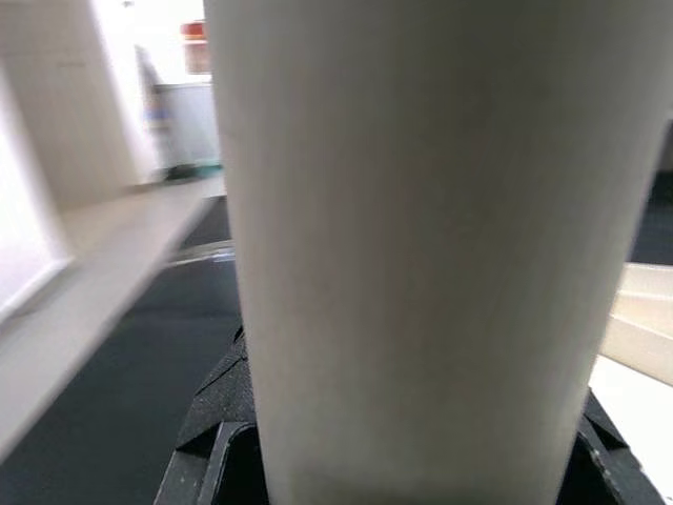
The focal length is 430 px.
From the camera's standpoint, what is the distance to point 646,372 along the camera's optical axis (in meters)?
0.309

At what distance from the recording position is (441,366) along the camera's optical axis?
0.050 meters

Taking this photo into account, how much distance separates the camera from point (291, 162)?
44 millimetres

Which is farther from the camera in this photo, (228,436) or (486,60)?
(228,436)

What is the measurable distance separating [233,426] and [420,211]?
0.042 m

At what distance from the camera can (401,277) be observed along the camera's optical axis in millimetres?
46

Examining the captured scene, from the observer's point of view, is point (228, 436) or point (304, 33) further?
point (228, 436)

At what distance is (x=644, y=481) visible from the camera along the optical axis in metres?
0.060

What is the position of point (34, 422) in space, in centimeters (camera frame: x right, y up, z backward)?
(-23.5, -13.0, -32.7)

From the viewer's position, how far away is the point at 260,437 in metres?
0.061

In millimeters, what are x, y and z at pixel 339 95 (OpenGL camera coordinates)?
(0, 15, -40)

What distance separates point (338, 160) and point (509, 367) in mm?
32

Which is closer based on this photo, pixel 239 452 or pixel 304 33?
pixel 304 33

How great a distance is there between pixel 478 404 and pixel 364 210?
1.14 inches

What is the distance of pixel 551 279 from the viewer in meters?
0.047

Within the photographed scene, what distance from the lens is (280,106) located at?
1.68 inches

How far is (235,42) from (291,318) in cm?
3.1

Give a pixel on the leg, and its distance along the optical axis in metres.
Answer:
(421, 230), 0.043 metres
